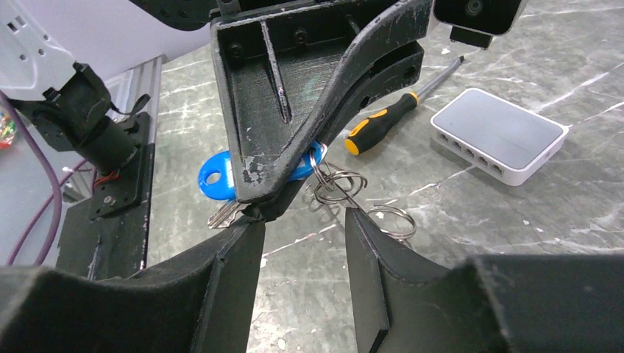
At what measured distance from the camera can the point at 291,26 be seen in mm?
141

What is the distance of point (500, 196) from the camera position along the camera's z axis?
0.934 ft

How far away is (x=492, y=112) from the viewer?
1.032ft

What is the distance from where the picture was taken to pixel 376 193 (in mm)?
323

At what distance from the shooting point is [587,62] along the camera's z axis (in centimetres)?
34.7

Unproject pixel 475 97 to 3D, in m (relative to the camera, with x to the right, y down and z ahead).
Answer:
(0.166, -0.081, 0.333)

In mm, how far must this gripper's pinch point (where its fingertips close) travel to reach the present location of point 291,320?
162

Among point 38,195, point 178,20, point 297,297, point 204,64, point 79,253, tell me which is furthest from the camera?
point 204,64

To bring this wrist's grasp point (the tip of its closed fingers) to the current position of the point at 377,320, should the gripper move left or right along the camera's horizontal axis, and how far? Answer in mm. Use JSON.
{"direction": "right", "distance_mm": 19}

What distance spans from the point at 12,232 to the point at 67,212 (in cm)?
8.8

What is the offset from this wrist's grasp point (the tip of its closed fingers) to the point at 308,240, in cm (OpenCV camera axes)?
(-0.3, 4.6, 16.3)

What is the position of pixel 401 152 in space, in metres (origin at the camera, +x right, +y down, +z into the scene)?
(0.090, -0.024, 0.345)

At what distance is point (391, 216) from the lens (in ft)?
0.995

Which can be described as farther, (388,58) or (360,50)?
(388,58)

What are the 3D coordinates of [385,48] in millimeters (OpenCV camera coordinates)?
(31, -58, 146)

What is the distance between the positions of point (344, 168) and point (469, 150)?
0.128m

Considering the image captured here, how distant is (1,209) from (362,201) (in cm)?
56.1

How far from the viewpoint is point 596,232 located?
0.247 meters

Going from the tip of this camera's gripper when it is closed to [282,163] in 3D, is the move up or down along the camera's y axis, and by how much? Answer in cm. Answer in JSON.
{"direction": "up", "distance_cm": 2.3}

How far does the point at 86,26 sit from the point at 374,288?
741 mm

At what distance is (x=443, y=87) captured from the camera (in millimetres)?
385

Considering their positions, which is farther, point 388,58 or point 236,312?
point 388,58

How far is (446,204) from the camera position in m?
0.295

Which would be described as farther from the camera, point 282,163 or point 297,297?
point 297,297

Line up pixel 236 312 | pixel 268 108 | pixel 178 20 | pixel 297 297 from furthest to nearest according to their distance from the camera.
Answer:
pixel 297 297, pixel 178 20, pixel 268 108, pixel 236 312

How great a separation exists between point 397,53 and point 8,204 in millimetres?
629

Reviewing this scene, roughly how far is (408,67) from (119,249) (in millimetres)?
379
